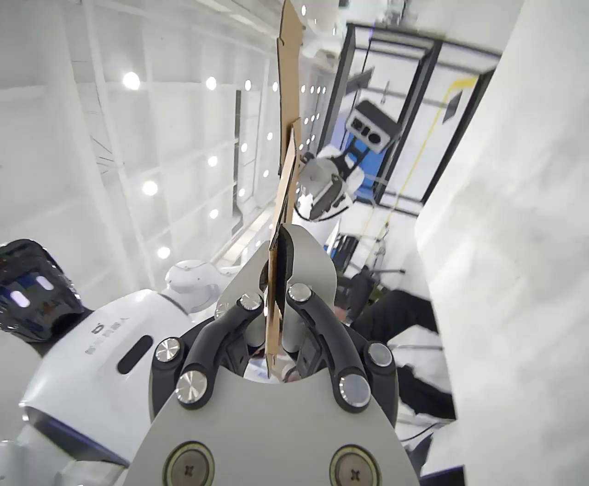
Prompt: Give the depth of the spot at (66, 165) relative to the camera. A rough figure will do. Don't use digits.
Response: two hundred sixty-one centimetres

Prompt: Need to know the nearer one: the spot at (517, 228) or the spot at (188, 74).
Response: the spot at (517, 228)

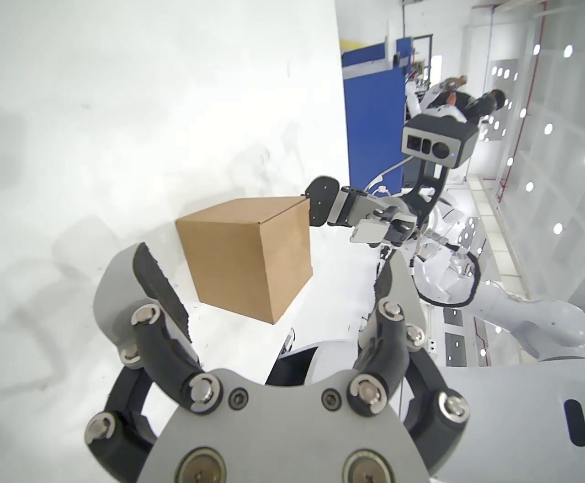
Prompt: Give the depth of the spot at (401, 90) relative to the camera. A rough figure will do. Don't use digits.
Response: eighty-eight centimetres

Prompt: Need to know the nearer one: the spot at (200, 321) or the spot at (393, 368).
Response: the spot at (393, 368)

